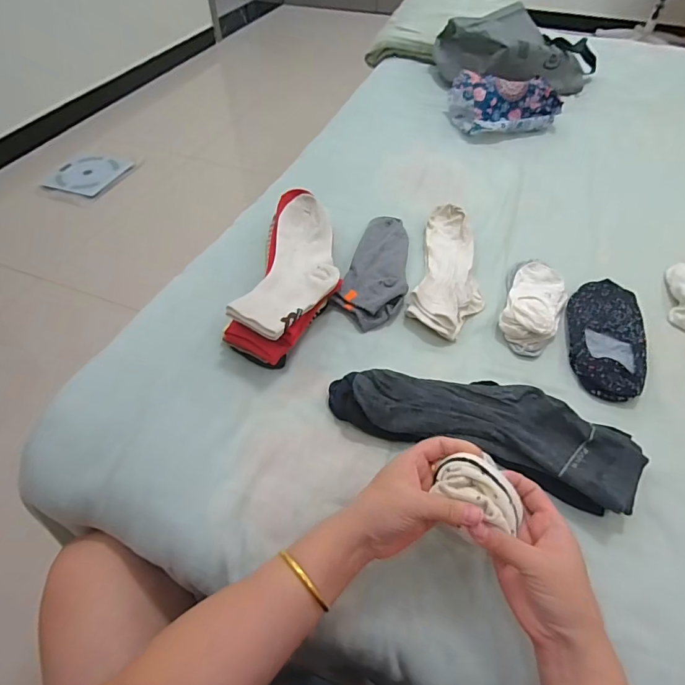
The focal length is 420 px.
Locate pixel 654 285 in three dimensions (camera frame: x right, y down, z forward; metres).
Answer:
(0.458, -0.084, 0.620)

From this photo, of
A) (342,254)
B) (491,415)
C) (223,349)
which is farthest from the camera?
(342,254)

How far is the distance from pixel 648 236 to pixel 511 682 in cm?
67.7

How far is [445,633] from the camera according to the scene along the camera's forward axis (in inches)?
13.79

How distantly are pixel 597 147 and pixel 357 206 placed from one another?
1.801 ft

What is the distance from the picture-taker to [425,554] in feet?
1.26

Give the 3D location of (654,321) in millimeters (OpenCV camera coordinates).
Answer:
(419, -28, 568)

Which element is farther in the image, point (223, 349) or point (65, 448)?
point (223, 349)

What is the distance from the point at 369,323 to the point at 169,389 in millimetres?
254

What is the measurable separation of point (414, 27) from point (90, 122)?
77.69 inches

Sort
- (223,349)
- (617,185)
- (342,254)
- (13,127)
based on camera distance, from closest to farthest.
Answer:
(223,349) < (342,254) < (617,185) < (13,127)

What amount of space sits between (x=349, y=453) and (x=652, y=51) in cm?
154.4

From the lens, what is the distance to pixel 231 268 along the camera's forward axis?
2.002ft

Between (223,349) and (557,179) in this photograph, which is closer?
(223,349)

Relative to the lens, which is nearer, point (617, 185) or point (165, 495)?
point (165, 495)

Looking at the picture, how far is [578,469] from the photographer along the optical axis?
0.41 m

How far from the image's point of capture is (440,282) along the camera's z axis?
589mm

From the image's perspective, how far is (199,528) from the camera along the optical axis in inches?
15.48

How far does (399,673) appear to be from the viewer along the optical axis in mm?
350

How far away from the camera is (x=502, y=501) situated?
1.093 feet

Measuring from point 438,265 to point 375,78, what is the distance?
2.465 ft

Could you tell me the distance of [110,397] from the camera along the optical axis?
46.5 centimetres

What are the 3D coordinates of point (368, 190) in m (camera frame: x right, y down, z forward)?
(0.046, -0.273, 0.759)
